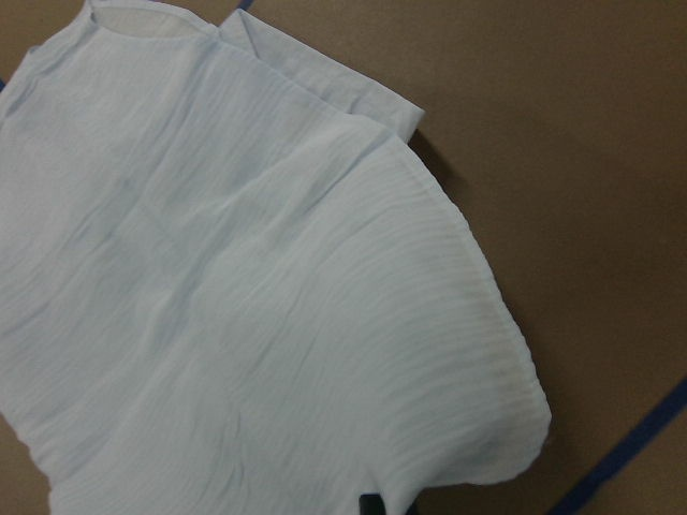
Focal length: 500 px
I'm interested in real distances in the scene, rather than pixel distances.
> How far does the spot at pixel x=636, y=378 sit from the spot at pixel x=510, y=48?
0.207 m
> How do the spot at pixel x=485, y=108 and the spot at pixel x=626, y=329 compare, which is closer to the camera?
the spot at pixel x=626, y=329
> Length of the straight line joining the spot at pixel x=622, y=462 and the spot at pixel x=567, y=344?
0.065 m
> Is the spot at pixel x=661, y=229 or is the spot at pixel x=510, y=48 the farther one from the camera?
the spot at pixel x=510, y=48
> what depth is the spot at pixel x=567, y=344 at
0.276 m
